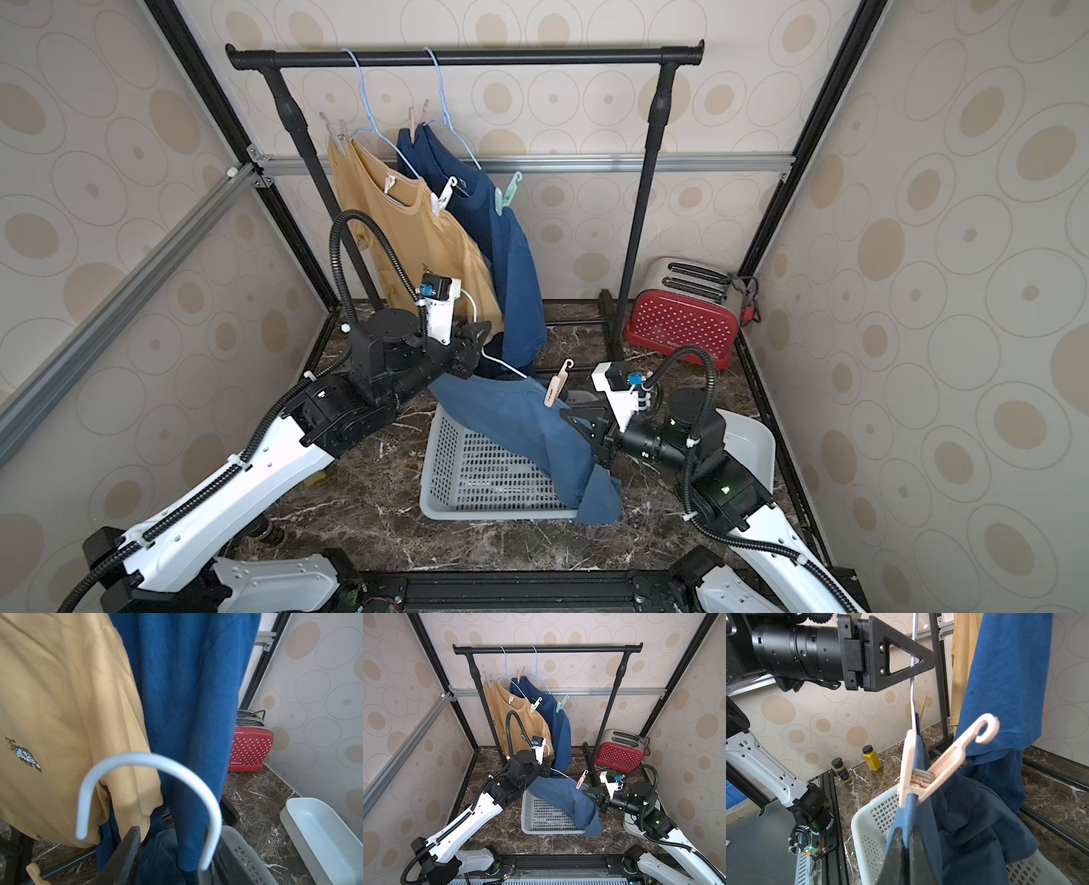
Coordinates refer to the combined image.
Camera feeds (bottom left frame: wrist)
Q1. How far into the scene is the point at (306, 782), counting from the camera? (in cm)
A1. ~66.6 centimetres

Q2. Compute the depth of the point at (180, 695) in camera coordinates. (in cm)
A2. ~13.6 centimetres

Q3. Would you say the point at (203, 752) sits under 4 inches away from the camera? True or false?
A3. False

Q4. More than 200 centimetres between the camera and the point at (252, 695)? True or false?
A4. False

